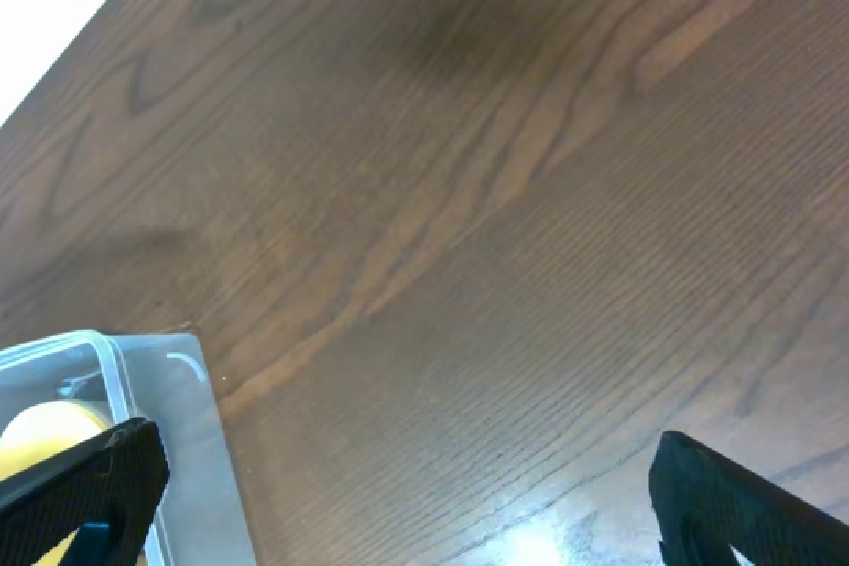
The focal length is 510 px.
Question: L/R offset to the container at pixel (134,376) from the tips? No need to be exact. Reply in plain English.
Answer: The off-center distance of the container from the gripper centerline is 16 centimetres to the left.

Question: How much approach distance remains between the fingertips and the container? No need to be exact. Reply in plain English.
Answer: The fingertips would come level with the container after a forward move of 18 centimetres.

